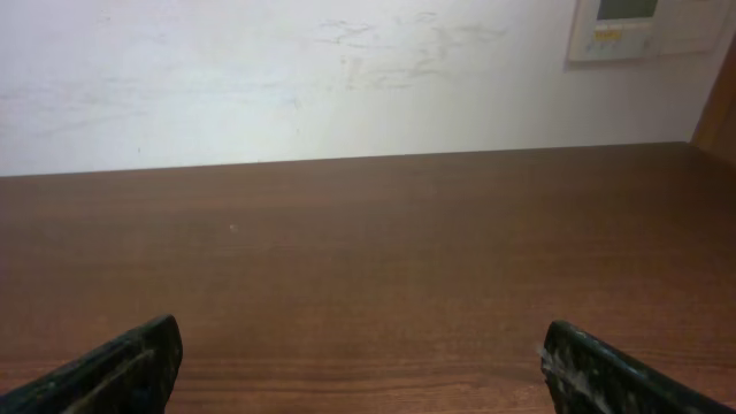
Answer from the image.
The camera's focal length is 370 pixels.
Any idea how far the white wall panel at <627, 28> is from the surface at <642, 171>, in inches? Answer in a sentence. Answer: My estimate is 8.1 in.
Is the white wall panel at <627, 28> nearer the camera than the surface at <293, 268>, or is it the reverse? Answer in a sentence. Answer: Pretty sure it's the surface at <293, 268>.
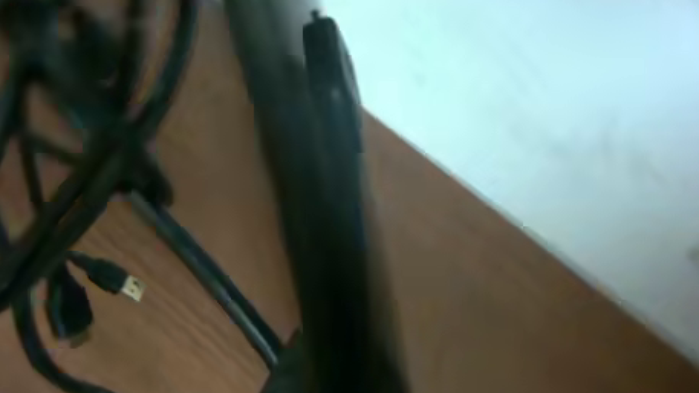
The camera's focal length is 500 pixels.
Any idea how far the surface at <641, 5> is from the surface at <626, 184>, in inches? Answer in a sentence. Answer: My estimate is 8.9 in.
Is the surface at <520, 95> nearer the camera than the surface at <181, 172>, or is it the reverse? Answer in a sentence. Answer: Pretty sure it's the surface at <181, 172>.
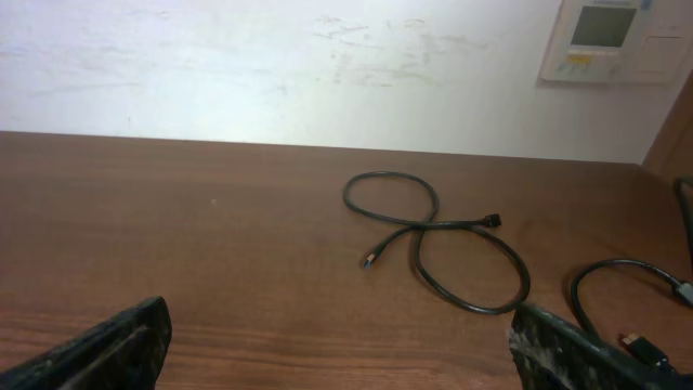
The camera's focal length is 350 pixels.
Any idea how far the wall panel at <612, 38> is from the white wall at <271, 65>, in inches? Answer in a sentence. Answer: My estimate is 20.6 in.
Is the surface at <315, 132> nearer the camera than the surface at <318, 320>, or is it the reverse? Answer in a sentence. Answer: Pretty sure it's the surface at <318, 320>.
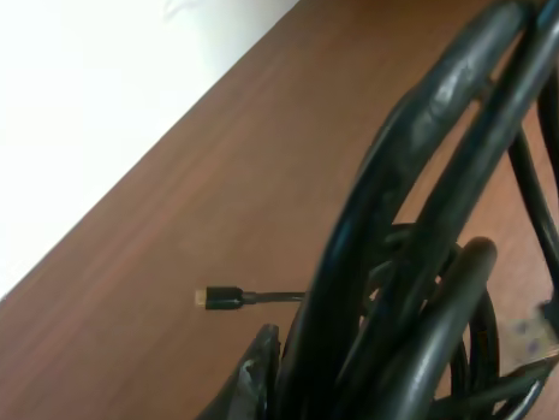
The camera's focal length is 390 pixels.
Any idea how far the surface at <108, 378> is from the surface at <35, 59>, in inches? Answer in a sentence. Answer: My estimate is 14.9 in.
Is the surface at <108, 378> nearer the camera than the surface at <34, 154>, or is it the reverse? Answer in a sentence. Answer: Pretty sure it's the surface at <108, 378>.
